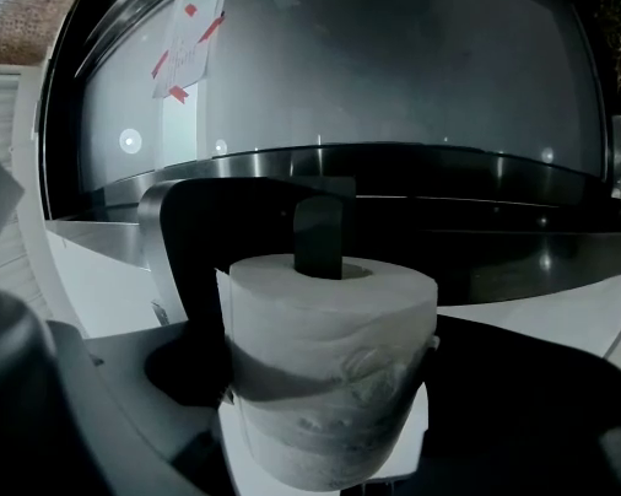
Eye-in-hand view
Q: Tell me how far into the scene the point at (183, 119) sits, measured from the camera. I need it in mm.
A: 384mm
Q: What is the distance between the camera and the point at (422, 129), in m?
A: 0.261m
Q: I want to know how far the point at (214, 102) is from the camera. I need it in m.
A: 0.347m
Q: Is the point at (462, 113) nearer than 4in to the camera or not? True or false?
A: false
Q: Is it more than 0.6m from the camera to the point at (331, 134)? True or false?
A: false
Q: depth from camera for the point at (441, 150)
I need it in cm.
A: 26.0cm
